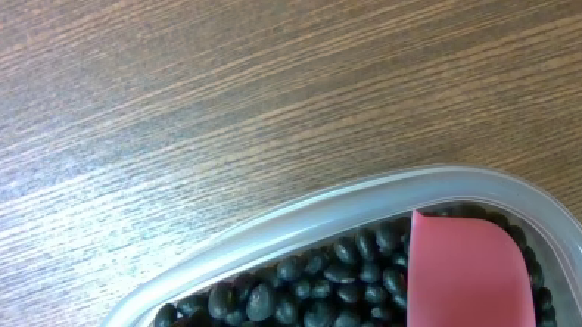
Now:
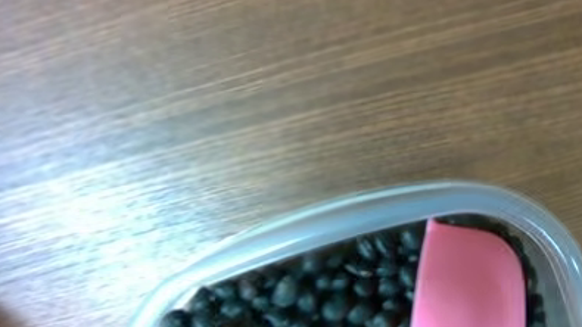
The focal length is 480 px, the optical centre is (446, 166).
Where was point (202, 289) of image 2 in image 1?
[167, 306]
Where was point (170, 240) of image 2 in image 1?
[147, 255]
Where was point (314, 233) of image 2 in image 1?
[287, 235]
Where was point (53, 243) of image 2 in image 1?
[26, 266]
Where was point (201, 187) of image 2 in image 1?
[176, 196]
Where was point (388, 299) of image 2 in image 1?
[376, 306]
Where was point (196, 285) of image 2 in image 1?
[159, 302]
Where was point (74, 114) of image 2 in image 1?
[37, 126]
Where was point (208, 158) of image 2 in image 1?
[181, 164]
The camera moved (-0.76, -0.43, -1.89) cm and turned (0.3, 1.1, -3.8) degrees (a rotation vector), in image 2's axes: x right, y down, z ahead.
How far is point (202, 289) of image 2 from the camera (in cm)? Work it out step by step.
Match in image 1: (167, 306)
Lens distortion: small
Corrected for the turn = (167, 306) rotated by (-0.3, -1.1, 3.8) degrees = (145, 291)
Shift in x = 145 − 202 = -57 px
Pixels from centre = 145 − 446 = -301 px
Depth = (focal length × move right − pixels from centre × move ahead) ÷ shift = (480 × (-0.76) − (-301) × (-1.89)) ÷ (-57) = (-364.8 − 568.89) ÷ (-57) = -933.69 ÷ (-57) = 16.4 cm
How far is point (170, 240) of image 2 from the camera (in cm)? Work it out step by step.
Match in image 1: (147, 255)
Lens distortion: small
Corrected for the turn = (147, 255) rotated by (-0.3, -1.1, 3.8) degrees = (128, 238)
Shift in x = 128 − 170 = -42 px
Pixels from centre = 128 − 446 = -318 px
Depth = (focal length × move right − pixels from centre × move ahead) ÷ shift = (480 × (-0.76) − (-318) × (-1.89)) ÷ (-42) = (-364.8 − 601.02) ÷ (-42) = -965.82 ÷ (-42) = 23.0 cm
